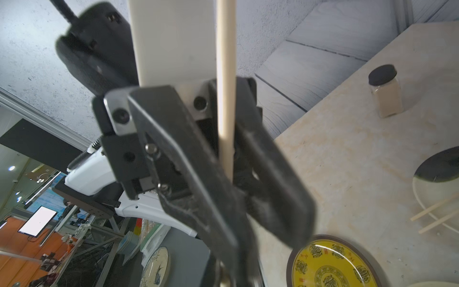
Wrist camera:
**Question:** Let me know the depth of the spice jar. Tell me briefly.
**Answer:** Roughly 32.7 cm.

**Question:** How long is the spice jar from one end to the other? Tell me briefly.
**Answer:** Maybe 10.4 cm.

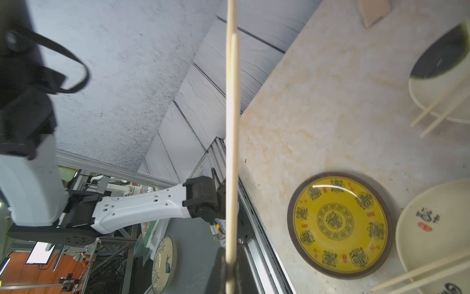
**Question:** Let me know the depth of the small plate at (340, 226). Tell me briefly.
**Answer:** Roughly 26.4 cm.

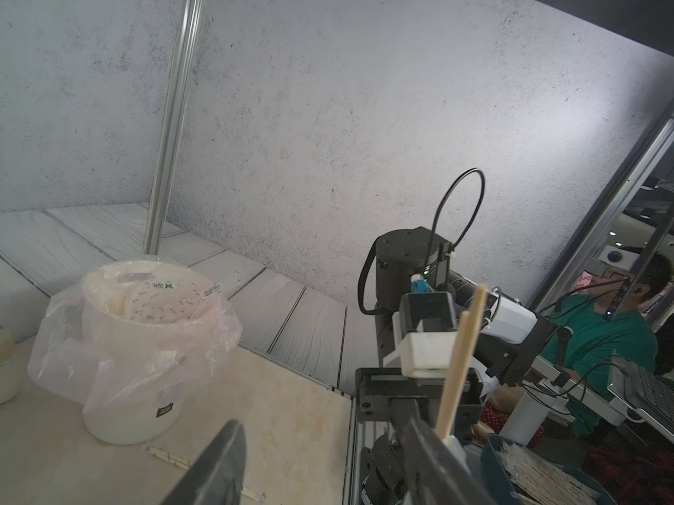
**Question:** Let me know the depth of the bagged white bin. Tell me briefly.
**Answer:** Roughly 38.0 cm.

